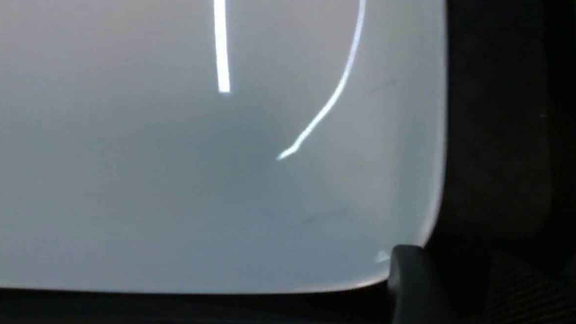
1. From this vantage point, how far off is the surface at (256, 271)?
1) 7.8 centimetres 2) 61.2 centimetres 3) 30.7 centimetres 4) 15.4 centimetres
4)
2. What's the depth to the surface at (210, 39)?
1) 52.8 centimetres 2) 28.9 centimetres 3) 15.8 centimetres
3)
3. What's the camera depth reading for the surface at (48, 196)?
1) 11.3 centimetres 2) 16.9 centimetres
2)
4. Between the surface at (109, 258) and the surface at (175, 97), how far is it?
1) 6.3 centimetres 2) 13.6 centimetres
1)
5. What's the camera depth reading for the surface at (109, 258)?
1) 31.7 centimetres 2) 16.4 centimetres
2)
6. Depth to the surface at (175, 97), please.
1) 16.2 centimetres 2) 8.2 centimetres
1)
7. What is the distance between the camera and the surface at (205, 176)?
1) 16.2 centimetres 2) 34.5 centimetres 3) 7.6 centimetres 4) 3.6 centimetres
1)
8. What's the as-the-crow-flies distance from the surface at (411, 153) to the surface at (48, 196)?
1) 6.7 centimetres 2) 3.3 centimetres 3) 13.4 centimetres
3)
